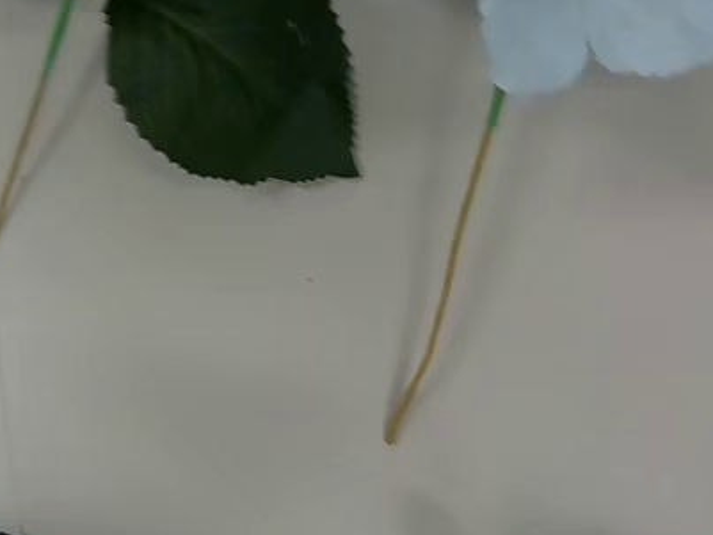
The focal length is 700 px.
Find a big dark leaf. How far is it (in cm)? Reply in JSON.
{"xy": [242, 61], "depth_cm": 25.7}
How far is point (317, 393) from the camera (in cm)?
33.1
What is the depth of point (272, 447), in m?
0.35
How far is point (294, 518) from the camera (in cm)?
36.6
